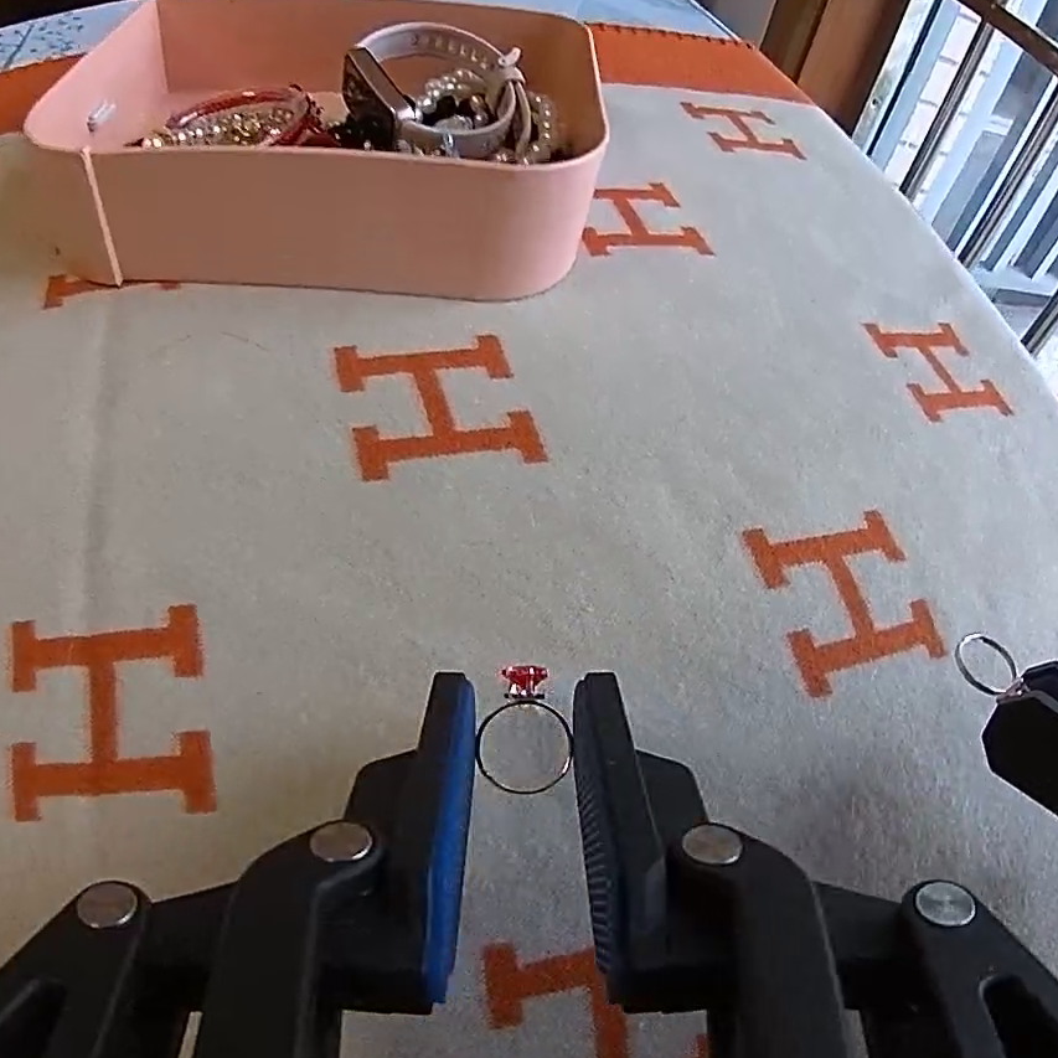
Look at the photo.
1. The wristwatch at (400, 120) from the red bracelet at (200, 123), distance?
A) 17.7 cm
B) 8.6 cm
B) 8.6 cm
